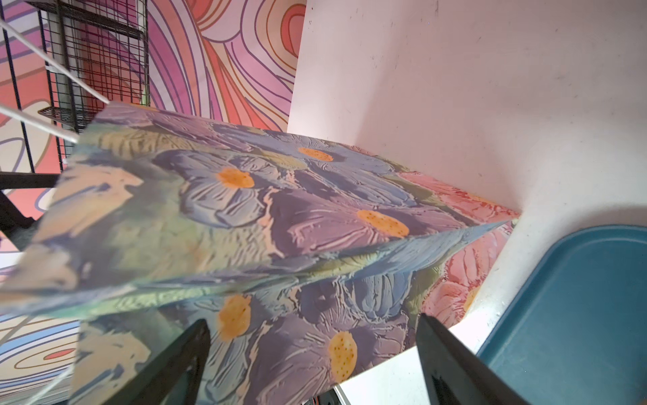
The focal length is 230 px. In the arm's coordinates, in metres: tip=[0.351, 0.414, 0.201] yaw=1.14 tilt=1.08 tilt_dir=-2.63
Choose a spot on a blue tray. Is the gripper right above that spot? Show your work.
Blue tray: pixel (564, 348)
Going straight down, the gripper lands at: (449, 290)
Offset right in the picture ≈ 0.040 m
Offset up in the picture ≈ -0.038 m
Picture right, in the arm's axes = (cos(yaw), sin(yaw)) = (cos(1.14), sin(1.14)) = (0.418, 0.909)
Picture up, in the arm's axes = (-sin(yaw), cos(yaw)) = (-0.909, 0.418)
Move = offset right × picture right + offset up × picture up = 0.040 × (0.418, 0.909) + (-0.038) × (-0.909, 0.418) = (0.051, 0.020) m
New position = tip + move = (0.351, 0.414) + (0.051, 0.020) = (0.402, 0.434) m
Distance to move = √(0.051² + 0.020²) = 0.055 m
Lined up (within 0.02 m)? 0.055 ≥ 0.02, so no
